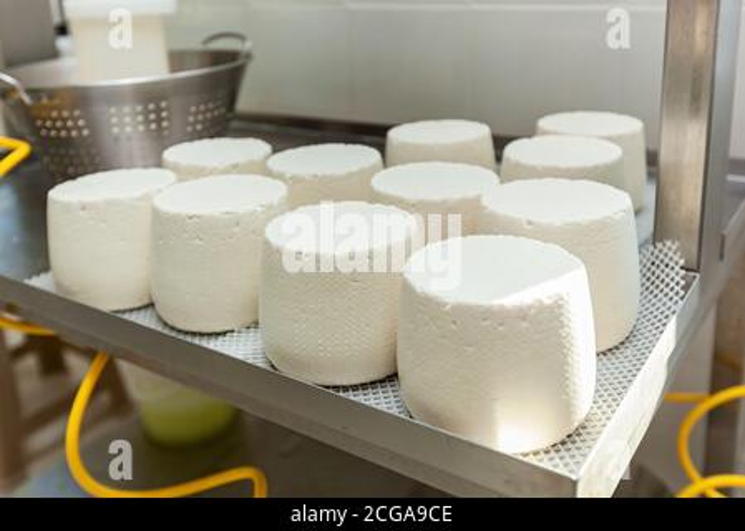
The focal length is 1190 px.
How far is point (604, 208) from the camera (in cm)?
94.3
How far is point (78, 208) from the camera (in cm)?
104.2
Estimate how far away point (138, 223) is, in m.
1.062
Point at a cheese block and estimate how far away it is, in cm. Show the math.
Pixel: (496, 341)
Edge pixels: (455, 239), (541, 447)
Size in pixels = sqrt((541 - 455)^2 + (447 - 239)^2) = 225 px
Actual size ≈ 15.8 cm
Depth = focal length * actual size / size in pixels = 1190 * 15.8 / 225 = 83.6 cm
